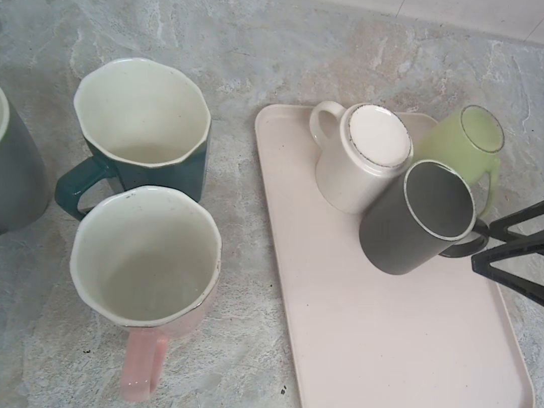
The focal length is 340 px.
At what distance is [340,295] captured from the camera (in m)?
0.339

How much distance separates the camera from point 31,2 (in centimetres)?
43.1

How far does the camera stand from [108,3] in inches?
17.83

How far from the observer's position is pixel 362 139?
328mm

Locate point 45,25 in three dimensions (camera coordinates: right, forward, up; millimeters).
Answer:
(-227, 421, 167)

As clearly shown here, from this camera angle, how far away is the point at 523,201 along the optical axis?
18.02 inches

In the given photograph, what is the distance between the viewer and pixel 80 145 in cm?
36.6

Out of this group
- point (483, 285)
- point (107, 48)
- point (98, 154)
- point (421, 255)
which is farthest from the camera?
point (107, 48)

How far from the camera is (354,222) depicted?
15.04 inches

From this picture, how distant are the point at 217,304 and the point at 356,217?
179mm

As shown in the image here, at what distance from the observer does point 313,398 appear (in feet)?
0.949

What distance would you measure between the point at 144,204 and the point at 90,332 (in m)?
0.130

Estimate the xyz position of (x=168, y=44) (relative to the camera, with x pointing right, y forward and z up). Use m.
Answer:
(-0.113, 0.446, 0.168)

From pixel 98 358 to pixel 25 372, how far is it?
47mm

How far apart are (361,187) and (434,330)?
0.562 ft

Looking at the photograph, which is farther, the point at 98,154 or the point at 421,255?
the point at 421,255

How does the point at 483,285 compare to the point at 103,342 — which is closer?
the point at 103,342

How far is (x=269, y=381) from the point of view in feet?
0.964

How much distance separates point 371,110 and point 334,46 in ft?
0.663

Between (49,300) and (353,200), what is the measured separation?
28.7cm

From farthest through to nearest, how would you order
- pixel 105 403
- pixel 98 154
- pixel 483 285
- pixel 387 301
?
pixel 483 285 → pixel 387 301 → pixel 105 403 → pixel 98 154

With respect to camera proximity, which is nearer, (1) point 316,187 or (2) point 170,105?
(2) point 170,105

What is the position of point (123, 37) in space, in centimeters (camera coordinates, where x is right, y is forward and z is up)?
(-15.8, 43.5, 16.7)
